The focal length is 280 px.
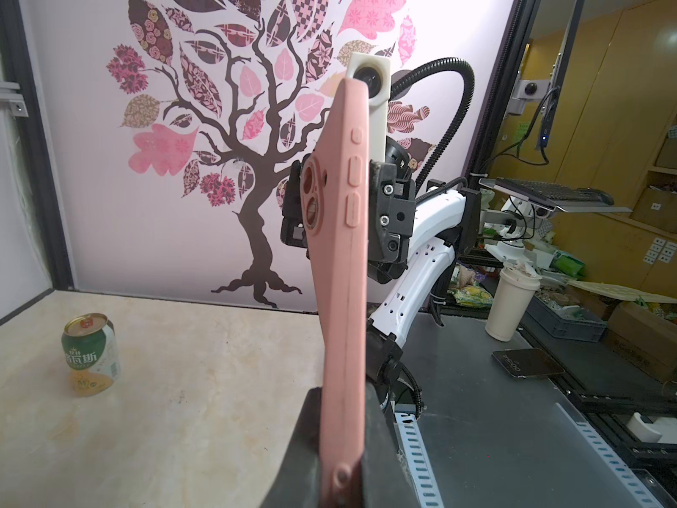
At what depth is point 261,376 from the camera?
0.57m

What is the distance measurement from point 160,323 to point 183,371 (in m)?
0.16

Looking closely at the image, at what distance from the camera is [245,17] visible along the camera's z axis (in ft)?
1.98

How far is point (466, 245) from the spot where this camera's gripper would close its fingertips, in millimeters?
496

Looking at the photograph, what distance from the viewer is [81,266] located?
766 mm

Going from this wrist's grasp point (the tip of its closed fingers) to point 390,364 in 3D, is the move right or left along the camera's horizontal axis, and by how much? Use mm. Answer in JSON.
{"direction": "right", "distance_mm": 86}

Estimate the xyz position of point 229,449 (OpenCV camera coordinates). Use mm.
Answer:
(-168, 281, 445)

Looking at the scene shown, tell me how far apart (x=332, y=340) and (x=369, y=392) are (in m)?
0.03

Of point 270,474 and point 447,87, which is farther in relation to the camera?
point 447,87

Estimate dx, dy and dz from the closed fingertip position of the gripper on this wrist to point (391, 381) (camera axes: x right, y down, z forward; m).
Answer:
(0.089, 0.150, 0.383)

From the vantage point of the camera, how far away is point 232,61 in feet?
2.06

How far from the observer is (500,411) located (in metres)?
0.59

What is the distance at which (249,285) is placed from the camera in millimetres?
821

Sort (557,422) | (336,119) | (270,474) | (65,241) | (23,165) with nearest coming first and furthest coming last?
1. (336,119)
2. (270,474)
3. (557,422)
4. (23,165)
5. (65,241)

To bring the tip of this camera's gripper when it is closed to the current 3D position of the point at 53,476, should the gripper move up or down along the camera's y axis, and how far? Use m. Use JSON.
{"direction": "down", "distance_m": 0.227}

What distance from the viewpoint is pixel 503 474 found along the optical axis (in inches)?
18.86

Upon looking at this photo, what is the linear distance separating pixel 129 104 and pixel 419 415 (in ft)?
2.92

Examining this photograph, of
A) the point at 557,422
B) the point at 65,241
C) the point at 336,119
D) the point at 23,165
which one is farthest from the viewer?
the point at 65,241

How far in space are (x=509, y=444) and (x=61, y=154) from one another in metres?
1.13

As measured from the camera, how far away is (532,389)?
2.160ft

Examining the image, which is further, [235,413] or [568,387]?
[568,387]

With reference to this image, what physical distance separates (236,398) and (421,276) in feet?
1.29

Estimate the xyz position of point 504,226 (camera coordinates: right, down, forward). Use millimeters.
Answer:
(463, -73, 798)

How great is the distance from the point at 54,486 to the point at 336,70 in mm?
820

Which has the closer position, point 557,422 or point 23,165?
point 557,422

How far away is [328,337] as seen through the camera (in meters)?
0.07

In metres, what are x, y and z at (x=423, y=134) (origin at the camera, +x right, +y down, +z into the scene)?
(0.217, -0.286, 0.721)
